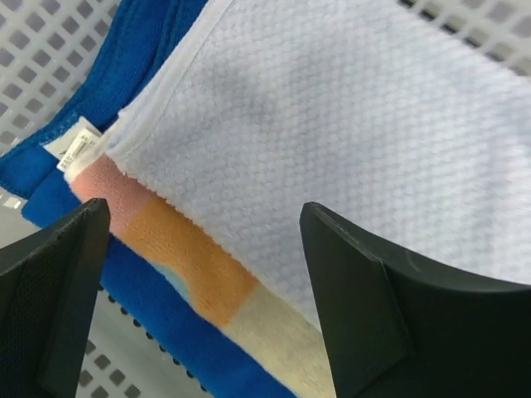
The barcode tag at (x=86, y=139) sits 74 mm from the gripper's fingertips.
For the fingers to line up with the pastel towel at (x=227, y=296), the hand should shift 9 mm to the right.
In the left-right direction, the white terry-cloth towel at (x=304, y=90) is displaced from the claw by 45 mm to the right.
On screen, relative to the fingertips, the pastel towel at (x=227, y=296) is lower.
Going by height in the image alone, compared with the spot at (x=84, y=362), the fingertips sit higher.
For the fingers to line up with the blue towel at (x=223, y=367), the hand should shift 8 mm to the right.
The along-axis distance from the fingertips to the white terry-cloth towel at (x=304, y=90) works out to 59 mm.
